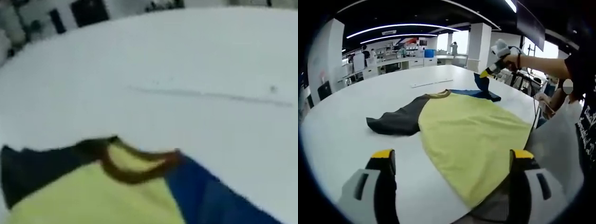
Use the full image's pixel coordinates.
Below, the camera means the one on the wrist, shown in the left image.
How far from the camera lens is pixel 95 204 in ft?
0.902

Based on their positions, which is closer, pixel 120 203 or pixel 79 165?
pixel 120 203

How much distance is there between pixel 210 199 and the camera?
22.8 cm

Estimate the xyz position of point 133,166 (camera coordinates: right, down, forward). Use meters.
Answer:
(-0.022, 0.075, 0.302)

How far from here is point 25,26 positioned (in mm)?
4683

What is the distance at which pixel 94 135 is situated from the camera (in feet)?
1.278

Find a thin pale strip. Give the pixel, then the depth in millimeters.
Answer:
(215, 94), 365 millimeters

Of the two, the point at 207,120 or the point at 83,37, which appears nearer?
the point at 207,120

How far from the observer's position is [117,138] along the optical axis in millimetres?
354

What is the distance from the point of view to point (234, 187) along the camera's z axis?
231 mm

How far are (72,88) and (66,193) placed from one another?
1.112 ft

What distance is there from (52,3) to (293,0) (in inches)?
128.93

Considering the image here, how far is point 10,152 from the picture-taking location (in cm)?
40.8

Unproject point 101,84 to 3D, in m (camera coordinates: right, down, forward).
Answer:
(-0.115, -0.069, 0.532)

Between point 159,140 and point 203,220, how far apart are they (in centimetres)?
14.2

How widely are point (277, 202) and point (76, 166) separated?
0.295 metres

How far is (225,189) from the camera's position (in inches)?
9.08

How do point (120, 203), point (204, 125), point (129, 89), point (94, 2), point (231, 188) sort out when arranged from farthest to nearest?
point (94, 2) → point (129, 89) → point (204, 125) → point (120, 203) → point (231, 188)
